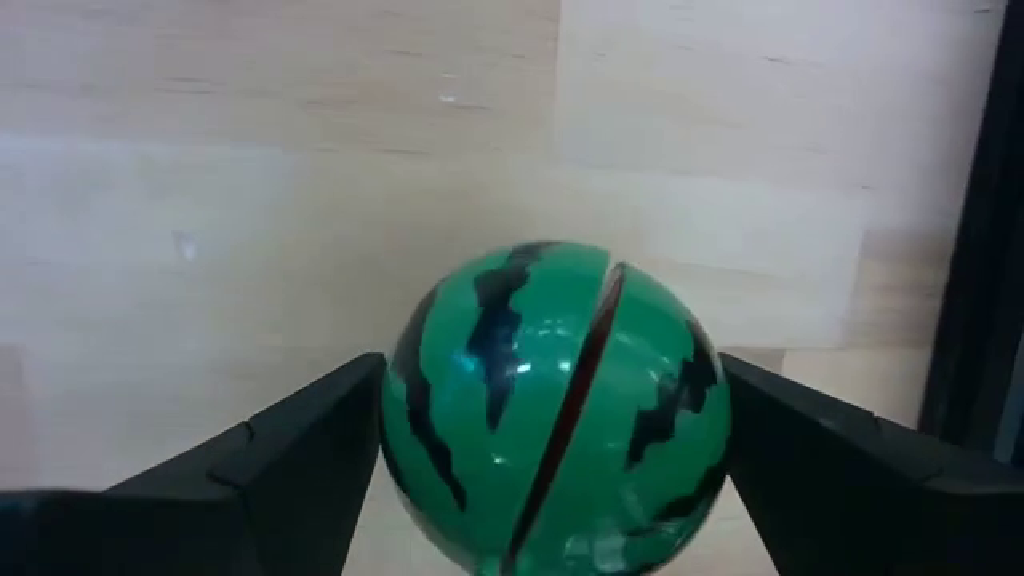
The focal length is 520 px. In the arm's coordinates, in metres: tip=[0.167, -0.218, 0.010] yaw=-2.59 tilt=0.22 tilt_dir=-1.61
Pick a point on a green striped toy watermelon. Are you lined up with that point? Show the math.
Green striped toy watermelon: at (551, 407)
Going straight down, the gripper lands at: (560, 373)
Error right in the image ≈ -0.009 m
Error up in the image ≈ 0.007 m (measured in the arm's xy plane; from this camera angle, the point appears below the landing spot)
Image right, in the arm's axes = (cos(yaw), sin(yaw)) = (cos(-2.59), sin(-2.59)) = (-0.852, -0.524)
Image up, in the arm's axes = (-sin(yaw), cos(yaw)) = (0.524, -0.852)
Move = error right · image right + error up · image up = -0.009 · (-0.852, -0.524) + 0.007 · (0.524, -0.852) = (0.011, -0.001) m
Target = tip + move = (0.167, -0.218) + (0.011, -0.001) = (0.178, -0.219) m
Distance to move = √(0.011² + (-0.001)²) = 0.011 m
Lined up (within 0.02 m)? 0.011 < 0.02, so yes
